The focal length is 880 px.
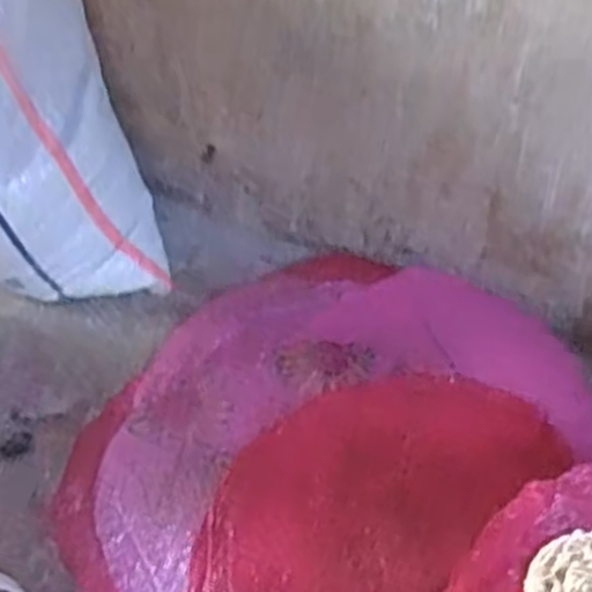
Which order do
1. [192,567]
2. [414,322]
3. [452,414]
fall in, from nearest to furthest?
[192,567] < [452,414] < [414,322]

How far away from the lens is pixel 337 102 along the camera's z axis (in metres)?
0.902

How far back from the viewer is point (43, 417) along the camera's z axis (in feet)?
2.911

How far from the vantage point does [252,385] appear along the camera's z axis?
2.775 ft

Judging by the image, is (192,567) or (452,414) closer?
(192,567)

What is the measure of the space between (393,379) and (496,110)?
0.260m

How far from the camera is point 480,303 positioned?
0.898m

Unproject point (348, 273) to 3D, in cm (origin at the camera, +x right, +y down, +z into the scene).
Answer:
(5.6, -2.2, 96.2)

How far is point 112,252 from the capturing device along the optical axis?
38.89 inches

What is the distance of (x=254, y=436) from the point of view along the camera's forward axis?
80.6 cm

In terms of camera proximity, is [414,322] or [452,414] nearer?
[452,414]

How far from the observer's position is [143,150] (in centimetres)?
109.7

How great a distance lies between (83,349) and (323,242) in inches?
11.63

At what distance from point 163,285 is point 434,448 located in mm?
382

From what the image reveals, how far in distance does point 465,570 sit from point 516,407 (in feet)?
1.116

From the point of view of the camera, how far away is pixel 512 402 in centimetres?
81.0

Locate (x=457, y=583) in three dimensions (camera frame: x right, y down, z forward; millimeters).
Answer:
(90, 161, 481)

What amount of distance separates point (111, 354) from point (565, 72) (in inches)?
20.23

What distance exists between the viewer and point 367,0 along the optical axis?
80.4cm

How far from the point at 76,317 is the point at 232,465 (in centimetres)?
30.5

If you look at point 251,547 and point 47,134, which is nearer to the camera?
point 251,547

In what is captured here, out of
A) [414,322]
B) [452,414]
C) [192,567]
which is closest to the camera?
[192,567]

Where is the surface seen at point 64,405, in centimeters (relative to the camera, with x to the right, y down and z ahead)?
(-24.0, 11.4, 89.7)
